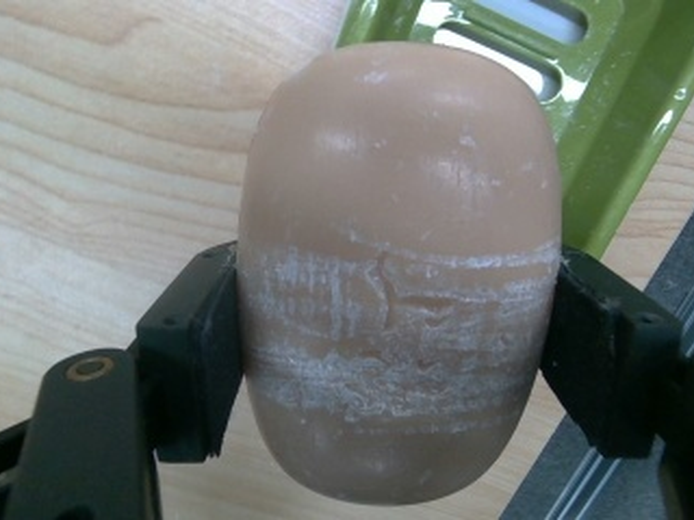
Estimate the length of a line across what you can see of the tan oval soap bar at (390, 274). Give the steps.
True span ~ 5.4 cm
Edges: (239, 274), (554, 274)
Span in the image = 554 - 239 = 315 px
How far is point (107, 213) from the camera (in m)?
0.165
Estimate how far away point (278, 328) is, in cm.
7.9
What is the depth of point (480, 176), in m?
0.070
